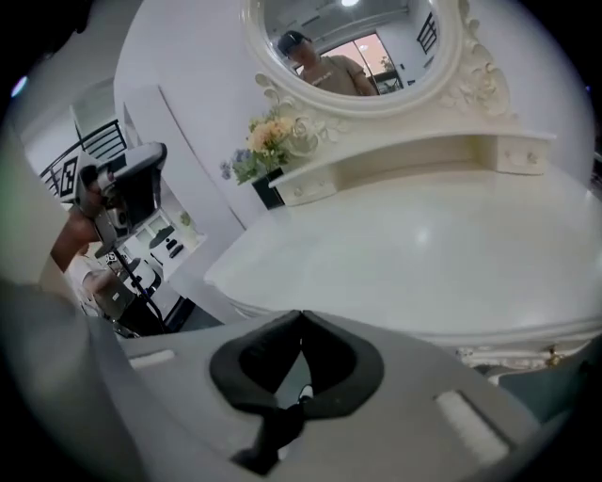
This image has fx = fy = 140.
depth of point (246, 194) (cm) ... 77
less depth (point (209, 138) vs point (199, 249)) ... point (209, 138)
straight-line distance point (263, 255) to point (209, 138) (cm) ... 76
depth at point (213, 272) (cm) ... 35
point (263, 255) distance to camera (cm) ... 29
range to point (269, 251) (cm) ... 29
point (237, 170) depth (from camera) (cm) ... 53
